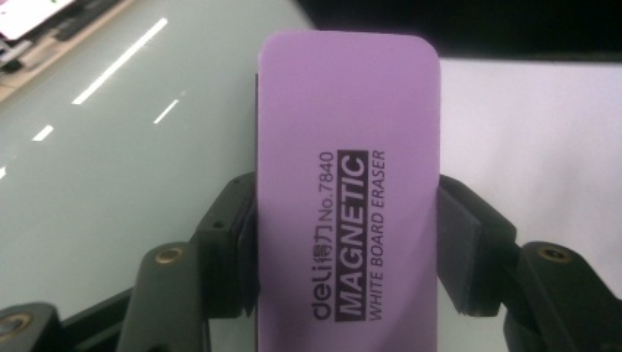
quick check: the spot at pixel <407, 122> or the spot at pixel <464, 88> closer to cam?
The spot at pixel <407, 122>

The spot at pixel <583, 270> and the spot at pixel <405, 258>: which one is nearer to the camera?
The spot at pixel <583, 270>

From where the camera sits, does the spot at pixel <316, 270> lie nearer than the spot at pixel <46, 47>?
Yes

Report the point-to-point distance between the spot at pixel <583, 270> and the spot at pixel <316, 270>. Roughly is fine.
6 centimetres

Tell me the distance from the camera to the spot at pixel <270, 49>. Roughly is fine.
9 centimetres

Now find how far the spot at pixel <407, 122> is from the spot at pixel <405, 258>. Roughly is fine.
4 centimetres

